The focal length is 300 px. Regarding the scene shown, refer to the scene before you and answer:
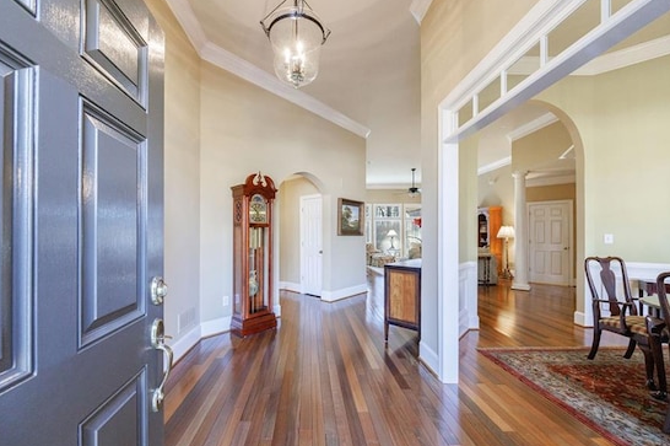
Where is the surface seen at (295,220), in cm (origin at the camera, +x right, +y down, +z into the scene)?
(-86, -4, 619)

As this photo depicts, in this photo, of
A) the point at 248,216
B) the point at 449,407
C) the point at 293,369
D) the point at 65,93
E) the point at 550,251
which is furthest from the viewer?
the point at 550,251

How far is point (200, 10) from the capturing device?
9.44ft

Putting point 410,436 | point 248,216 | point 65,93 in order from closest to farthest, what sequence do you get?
point 65,93
point 410,436
point 248,216

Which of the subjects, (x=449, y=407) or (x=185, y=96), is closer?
(x=449, y=407)

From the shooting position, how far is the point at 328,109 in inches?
203

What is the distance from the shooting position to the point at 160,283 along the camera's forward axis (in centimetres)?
90

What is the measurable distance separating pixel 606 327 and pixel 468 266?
139 cm

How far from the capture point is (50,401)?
47 cm

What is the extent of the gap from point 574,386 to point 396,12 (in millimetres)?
3539

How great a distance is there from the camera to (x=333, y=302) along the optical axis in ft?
17.0

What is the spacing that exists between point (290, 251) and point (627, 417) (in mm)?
5072

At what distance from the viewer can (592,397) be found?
2298 mm

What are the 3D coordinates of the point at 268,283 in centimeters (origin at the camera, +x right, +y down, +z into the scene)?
(-89, 79, 384)

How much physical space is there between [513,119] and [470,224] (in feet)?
9.98

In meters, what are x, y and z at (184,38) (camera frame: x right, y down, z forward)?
(-1.52, -1.84, 2.98)

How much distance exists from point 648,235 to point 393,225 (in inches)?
304

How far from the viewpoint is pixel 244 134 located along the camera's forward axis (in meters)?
3.86

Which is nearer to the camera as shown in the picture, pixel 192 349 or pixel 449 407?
pixel 449 407

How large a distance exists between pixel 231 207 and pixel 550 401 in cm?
349

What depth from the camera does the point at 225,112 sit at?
3.64 metres

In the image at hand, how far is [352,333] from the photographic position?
3629 millimetres

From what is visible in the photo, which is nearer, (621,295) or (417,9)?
(417,9)
